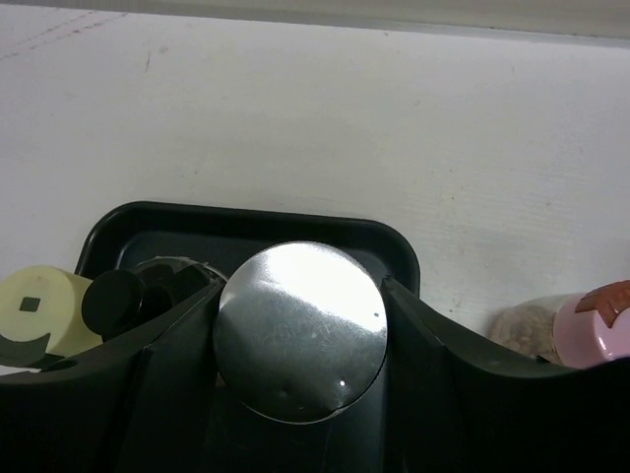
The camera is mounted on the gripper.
i need the depth for the spot at pixel (86, 61) ~38 cm
From the camera, how far is the spot at pixel (245, 215)? ~28 cm
Tell me: the spot at pixel (579, 399) or the spot at pixel (491, 171), which is nearer the camera? the spot at pixel (579, 399)
